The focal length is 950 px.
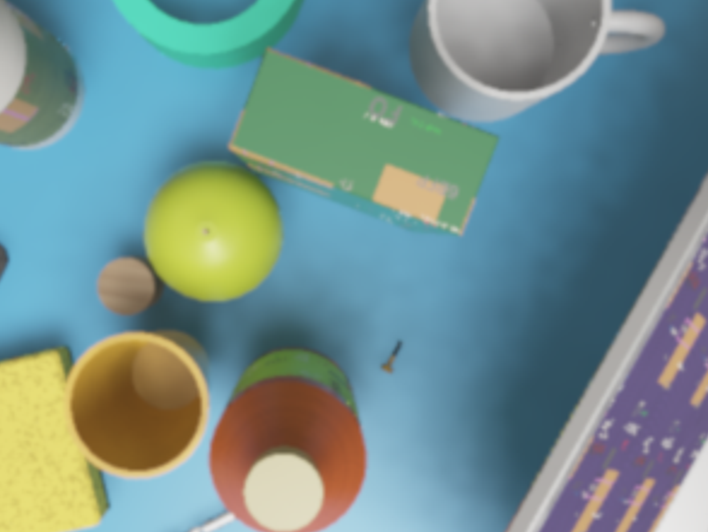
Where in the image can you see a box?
[362,148]

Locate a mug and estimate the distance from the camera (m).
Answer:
[516, 20], 0.528 m

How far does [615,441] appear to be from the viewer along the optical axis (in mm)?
383

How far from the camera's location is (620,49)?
50.2cm

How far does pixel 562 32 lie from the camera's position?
51.1 cm

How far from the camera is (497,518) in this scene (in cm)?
54.4

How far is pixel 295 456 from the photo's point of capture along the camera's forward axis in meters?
0.366

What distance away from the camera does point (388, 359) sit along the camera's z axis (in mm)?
533
